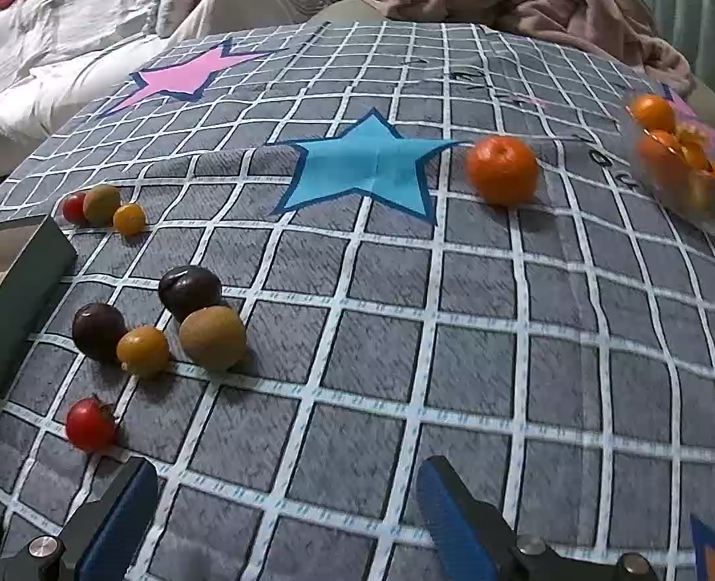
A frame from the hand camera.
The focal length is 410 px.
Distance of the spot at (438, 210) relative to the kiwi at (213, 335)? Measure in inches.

5.2 inches

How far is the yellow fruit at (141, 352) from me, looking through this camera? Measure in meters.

0.146 meters

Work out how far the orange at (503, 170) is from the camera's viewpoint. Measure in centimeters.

19.3 centimeters

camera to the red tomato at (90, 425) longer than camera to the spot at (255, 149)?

no

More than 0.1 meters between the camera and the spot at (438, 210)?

yes

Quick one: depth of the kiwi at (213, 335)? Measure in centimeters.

14.4 centimeters

